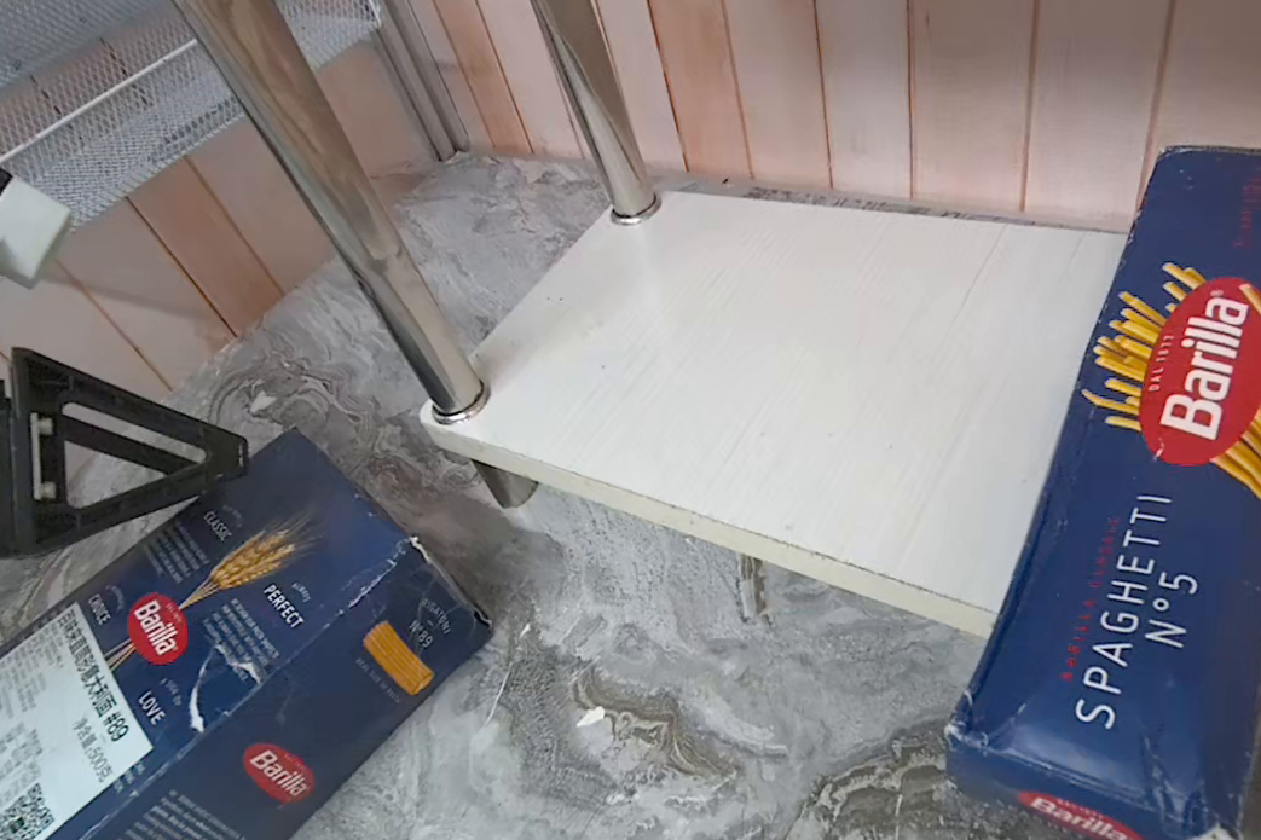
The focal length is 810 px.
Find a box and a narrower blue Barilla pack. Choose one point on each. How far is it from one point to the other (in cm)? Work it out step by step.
Box: at (137, 748), depth ≈ 30.9 cm
Narrower blue Barilla pack: at (1104, 728), depth ≈ 19.7 cm
Difference across the image ≈ 31.9 cm
Depth difference = 30.9 - 19.7 = 11.2 cm
Total distance = sqrt(difference across the image^2 + depth difference^2) = sqrt(31.9^2 + 11.2^2) = 33.8 cm
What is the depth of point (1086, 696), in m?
0.203
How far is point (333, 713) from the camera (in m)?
0.340
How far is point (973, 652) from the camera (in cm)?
33.3
